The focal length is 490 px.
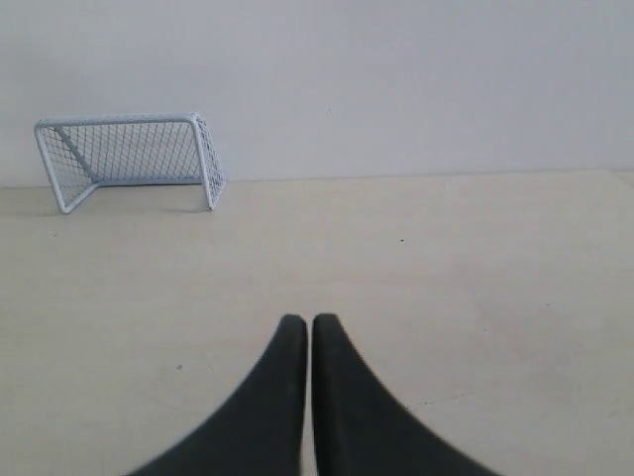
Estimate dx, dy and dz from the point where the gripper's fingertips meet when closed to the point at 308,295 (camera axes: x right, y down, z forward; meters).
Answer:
(-0.006, 0.041, 0.343)

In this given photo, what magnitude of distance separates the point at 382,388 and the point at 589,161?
0.682m

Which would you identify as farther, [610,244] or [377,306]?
[610,244]

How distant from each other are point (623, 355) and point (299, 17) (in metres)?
0.469

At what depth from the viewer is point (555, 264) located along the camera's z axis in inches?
19.07

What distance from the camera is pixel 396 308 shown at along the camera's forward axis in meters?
0.438

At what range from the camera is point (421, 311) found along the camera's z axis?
432mm

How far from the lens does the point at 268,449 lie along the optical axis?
0.064 m

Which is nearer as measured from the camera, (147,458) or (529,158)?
(147,458)

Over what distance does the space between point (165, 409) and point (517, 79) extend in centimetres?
53.1

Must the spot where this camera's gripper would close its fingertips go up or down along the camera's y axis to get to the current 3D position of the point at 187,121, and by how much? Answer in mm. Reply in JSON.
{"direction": "up", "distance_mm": 143}

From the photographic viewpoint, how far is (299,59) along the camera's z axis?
1.977 ft

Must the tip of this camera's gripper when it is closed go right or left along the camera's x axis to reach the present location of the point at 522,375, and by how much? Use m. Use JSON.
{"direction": "right", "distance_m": 0.154}

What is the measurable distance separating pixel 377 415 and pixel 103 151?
0.680m

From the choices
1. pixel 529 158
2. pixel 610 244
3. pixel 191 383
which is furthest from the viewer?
pixel 529 158

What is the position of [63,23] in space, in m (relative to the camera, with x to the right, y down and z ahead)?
(-0.303, -0.234, 0.594)

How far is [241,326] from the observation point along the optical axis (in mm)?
429

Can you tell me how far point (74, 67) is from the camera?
62.3 centimetres

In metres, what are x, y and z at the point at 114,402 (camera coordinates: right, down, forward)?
(-0.149, 0.136, 0.365)

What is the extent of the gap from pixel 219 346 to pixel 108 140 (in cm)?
38.4

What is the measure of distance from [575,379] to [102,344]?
0.375 m

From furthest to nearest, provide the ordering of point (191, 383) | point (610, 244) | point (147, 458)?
1. point (610, 244)
2. point (191, 383)
3. point (147, 458)

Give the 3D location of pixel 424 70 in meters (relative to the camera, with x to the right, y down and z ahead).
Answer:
(0.134, -0.180, 0.602)

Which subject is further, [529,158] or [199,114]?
[529,158]

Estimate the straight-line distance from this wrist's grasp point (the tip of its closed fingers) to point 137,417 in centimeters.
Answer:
28.5

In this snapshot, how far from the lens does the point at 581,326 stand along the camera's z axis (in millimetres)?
406

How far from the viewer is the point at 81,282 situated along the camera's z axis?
1.653 feet
